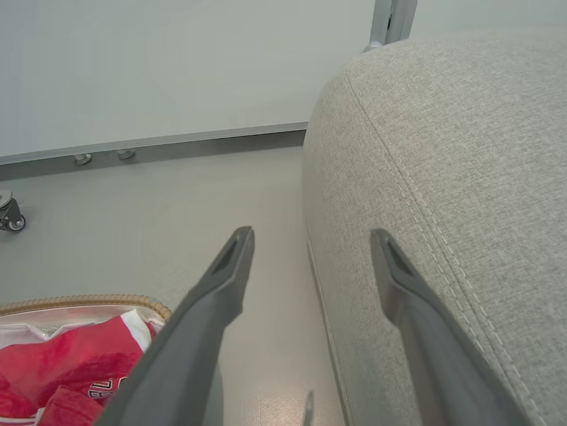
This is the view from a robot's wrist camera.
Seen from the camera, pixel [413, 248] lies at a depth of 6.4 inches.
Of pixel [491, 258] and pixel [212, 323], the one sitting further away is pixel [491, 258].
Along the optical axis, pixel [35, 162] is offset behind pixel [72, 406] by 17.9 inches.
